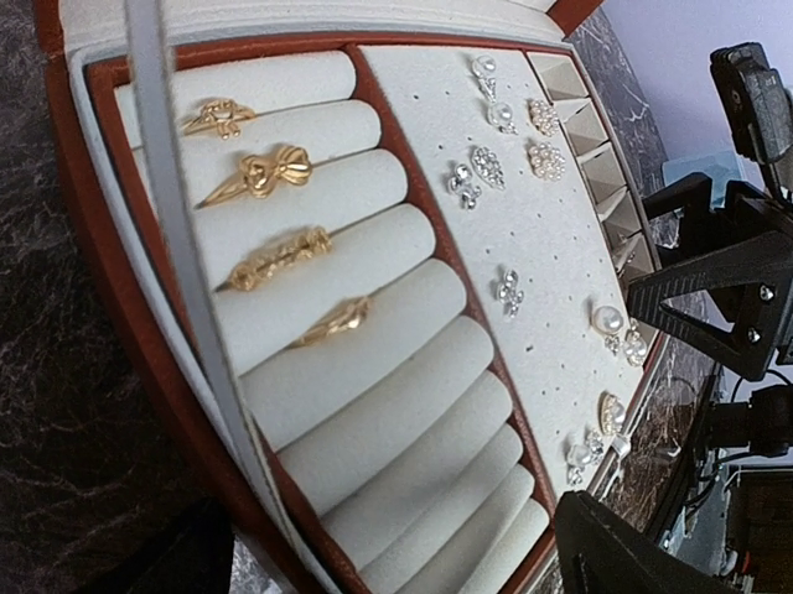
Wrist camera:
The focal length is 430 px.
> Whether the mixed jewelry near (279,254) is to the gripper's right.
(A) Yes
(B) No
B
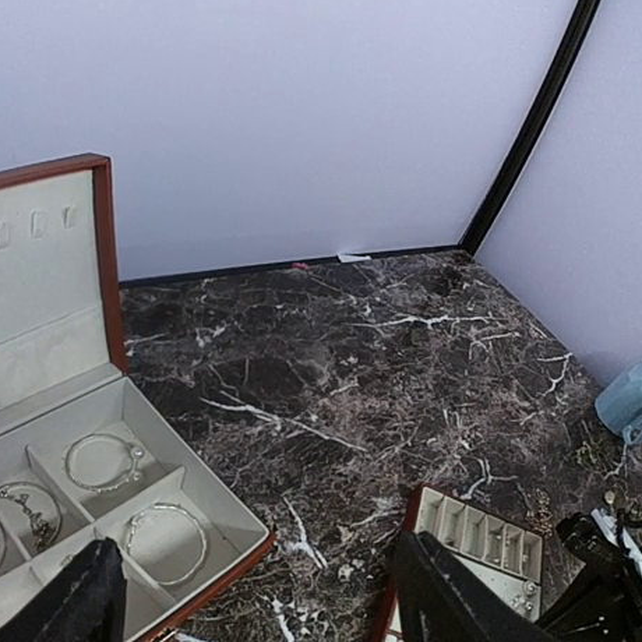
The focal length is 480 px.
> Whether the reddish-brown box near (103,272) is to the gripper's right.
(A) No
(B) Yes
A
